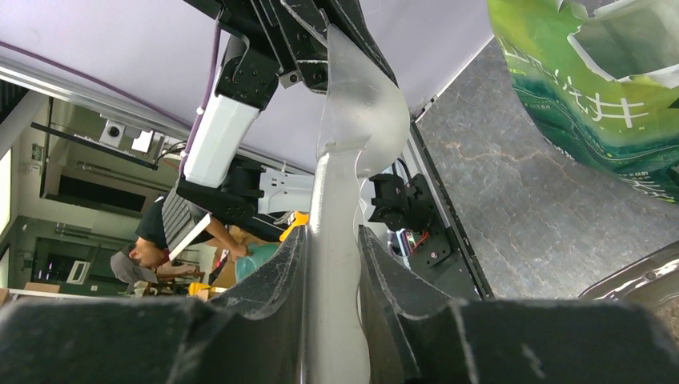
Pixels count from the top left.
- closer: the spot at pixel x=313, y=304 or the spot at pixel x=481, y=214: The spot at pixel x=313, y=304.
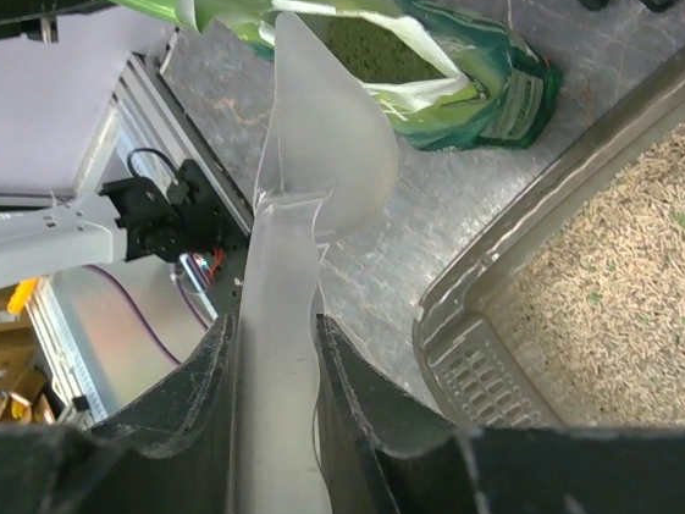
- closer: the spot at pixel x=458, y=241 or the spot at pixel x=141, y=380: The spot at pixel x=458, y=241.
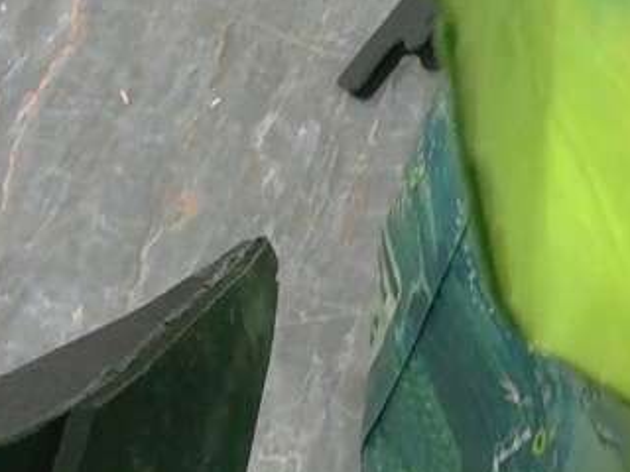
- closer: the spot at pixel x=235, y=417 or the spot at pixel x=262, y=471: The spot at pixel x=235, y=417.
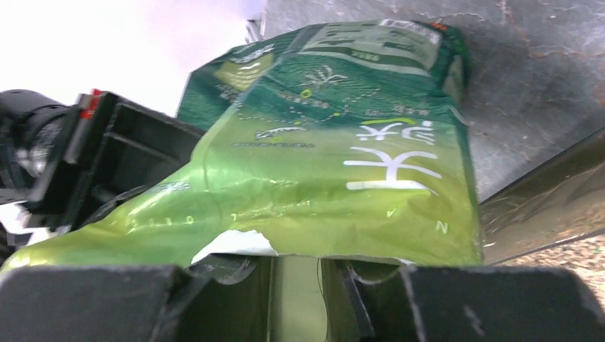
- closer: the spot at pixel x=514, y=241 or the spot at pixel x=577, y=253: The spot at pixel x=514, y=241.
